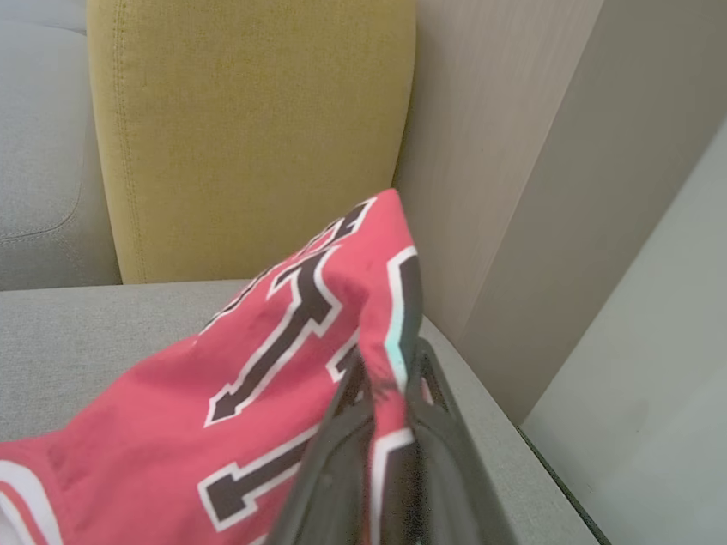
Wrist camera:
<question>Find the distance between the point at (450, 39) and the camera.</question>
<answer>44.5 cm</answer>
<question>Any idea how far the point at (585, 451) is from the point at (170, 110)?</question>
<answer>63.5 cm</answer>
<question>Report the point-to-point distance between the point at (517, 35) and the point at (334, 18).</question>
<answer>16.1 cm</answer>
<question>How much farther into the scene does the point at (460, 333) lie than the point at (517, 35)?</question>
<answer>8.3 cm</answer>
